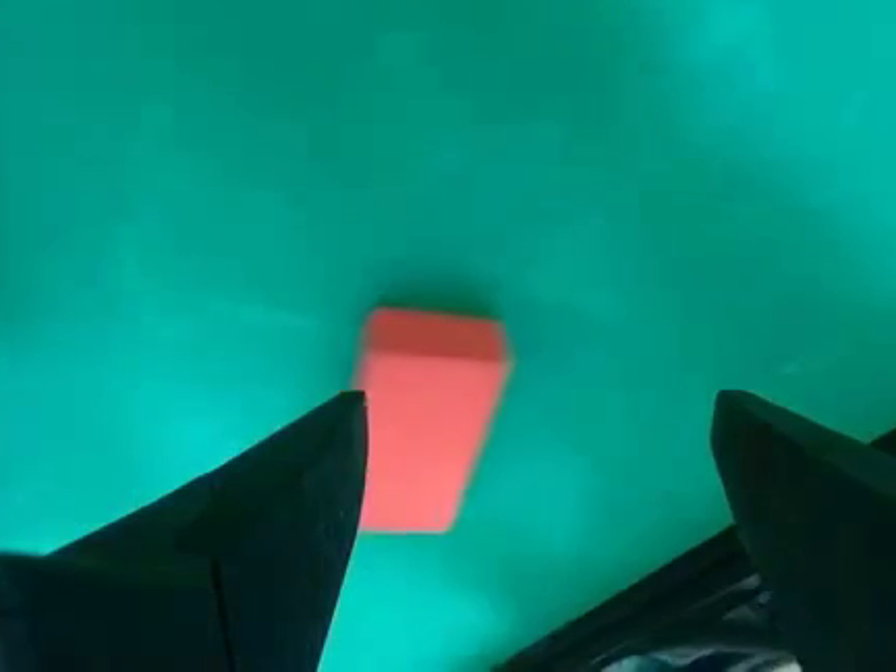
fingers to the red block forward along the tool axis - 2.8cm
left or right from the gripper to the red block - left
